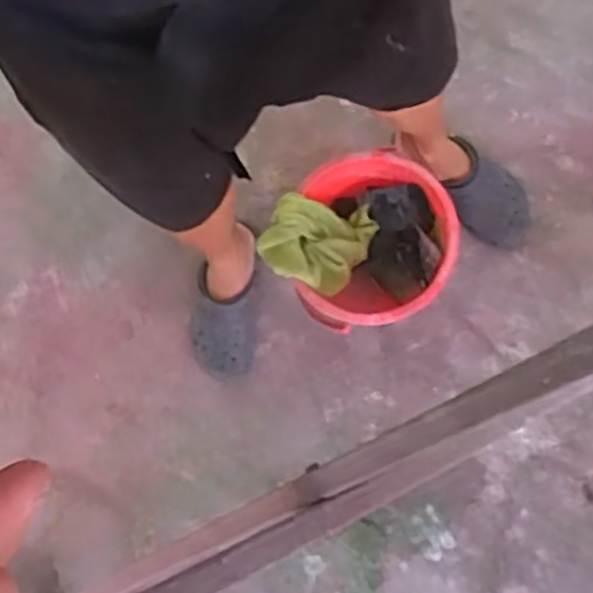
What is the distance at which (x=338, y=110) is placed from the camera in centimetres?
137.6

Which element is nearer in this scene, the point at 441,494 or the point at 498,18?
the point at 441,494

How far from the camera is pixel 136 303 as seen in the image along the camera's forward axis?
1.389m

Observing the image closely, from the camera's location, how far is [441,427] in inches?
22.16

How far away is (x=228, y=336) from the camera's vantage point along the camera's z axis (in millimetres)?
1299

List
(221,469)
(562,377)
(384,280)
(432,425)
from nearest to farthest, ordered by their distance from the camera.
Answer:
(562,377), (432,425), (384,280), (221,469)

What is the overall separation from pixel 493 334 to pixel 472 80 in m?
0.486

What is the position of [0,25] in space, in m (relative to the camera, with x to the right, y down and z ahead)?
(-0.198, -0.182, 0.520)

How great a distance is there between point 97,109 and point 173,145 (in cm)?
6.3

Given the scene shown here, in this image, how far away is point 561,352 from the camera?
0.489 metres

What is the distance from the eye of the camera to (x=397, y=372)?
1.316 m

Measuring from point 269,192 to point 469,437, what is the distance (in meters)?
0.682

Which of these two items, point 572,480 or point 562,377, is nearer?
point 562,377

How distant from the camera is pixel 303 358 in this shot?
134.9 cm

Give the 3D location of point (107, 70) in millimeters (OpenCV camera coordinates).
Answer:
(-127, -153, 525)

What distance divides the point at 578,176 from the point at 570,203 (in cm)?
5.0

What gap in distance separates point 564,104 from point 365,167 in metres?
0.437

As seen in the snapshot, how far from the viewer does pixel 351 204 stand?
1216mm

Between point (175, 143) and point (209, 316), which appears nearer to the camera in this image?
point (175, 143)

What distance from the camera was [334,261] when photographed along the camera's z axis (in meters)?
1.164

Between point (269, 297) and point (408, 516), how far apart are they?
1.384ft

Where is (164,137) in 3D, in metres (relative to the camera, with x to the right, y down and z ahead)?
(-0.101, -0.122, 0.598)

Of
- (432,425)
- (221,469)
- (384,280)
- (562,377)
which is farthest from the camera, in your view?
(221,469)
